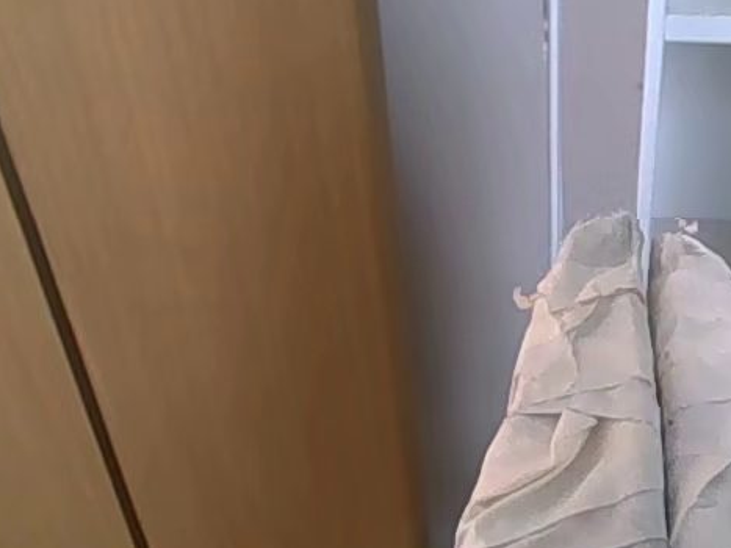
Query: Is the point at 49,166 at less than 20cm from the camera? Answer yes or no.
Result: no
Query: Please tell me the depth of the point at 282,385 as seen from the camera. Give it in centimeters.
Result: Looks like 48.1cm.
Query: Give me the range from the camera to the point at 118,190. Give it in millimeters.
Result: The point at 118,190 sits about 428mm away.
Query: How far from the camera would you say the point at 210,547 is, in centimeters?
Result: Its depth is about 55.8cm.
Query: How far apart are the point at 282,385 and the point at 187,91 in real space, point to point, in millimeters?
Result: They're about 147mm apart.
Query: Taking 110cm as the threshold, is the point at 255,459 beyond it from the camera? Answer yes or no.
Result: no
